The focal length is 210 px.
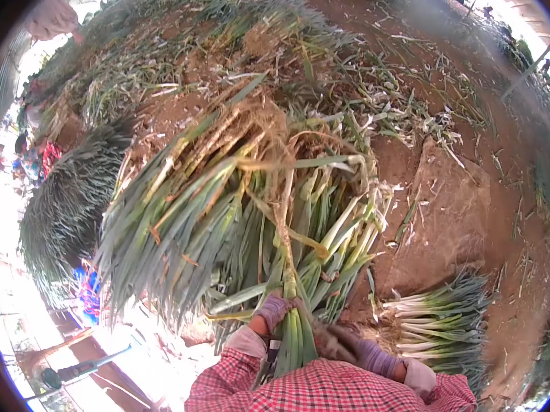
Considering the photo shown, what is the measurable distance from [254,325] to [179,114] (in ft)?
6.026

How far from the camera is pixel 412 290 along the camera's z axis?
3.755ft

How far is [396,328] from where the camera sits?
3.195 ft

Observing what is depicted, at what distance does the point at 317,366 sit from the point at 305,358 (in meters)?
0.134

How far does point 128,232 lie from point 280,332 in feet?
2.033

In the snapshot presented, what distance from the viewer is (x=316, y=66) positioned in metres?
1.586

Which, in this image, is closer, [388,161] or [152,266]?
[152,266]

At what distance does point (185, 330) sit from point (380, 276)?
1.381 m

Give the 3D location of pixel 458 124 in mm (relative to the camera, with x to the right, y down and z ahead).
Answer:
(1861, -862, 1428)

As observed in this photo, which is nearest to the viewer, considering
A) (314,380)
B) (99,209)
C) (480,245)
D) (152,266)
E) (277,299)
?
(314,380)

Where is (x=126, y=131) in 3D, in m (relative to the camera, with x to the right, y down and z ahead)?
(-1.428, -0.719, 1.566)

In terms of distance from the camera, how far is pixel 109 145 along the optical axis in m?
1.526

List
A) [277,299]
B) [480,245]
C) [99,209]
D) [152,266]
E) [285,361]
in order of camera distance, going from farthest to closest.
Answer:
[99,209], [480,245], [152,266], [277,299], [285,361]

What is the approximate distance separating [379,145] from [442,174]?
0.615m

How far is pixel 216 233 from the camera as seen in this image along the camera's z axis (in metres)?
0.696

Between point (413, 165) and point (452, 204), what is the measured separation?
480mm

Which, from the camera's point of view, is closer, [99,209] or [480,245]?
[480,245]

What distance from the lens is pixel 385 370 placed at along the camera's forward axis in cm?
26.2

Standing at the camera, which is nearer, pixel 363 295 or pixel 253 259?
pixel 253 259

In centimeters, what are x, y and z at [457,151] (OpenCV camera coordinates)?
(168.8, -52.7, 136.1)

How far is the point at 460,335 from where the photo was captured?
72.7 centimetres

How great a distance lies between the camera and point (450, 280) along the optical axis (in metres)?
1.058

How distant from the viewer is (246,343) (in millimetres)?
334
